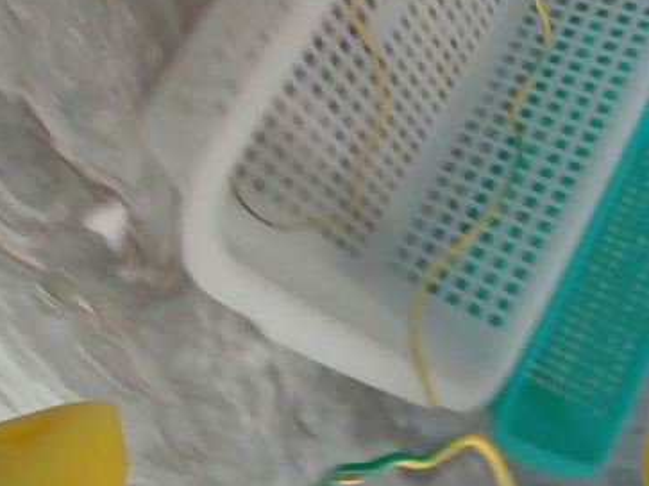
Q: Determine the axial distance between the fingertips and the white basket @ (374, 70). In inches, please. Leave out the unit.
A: 12.2
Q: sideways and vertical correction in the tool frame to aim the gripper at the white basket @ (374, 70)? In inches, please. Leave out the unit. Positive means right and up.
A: -0.2, -1.7
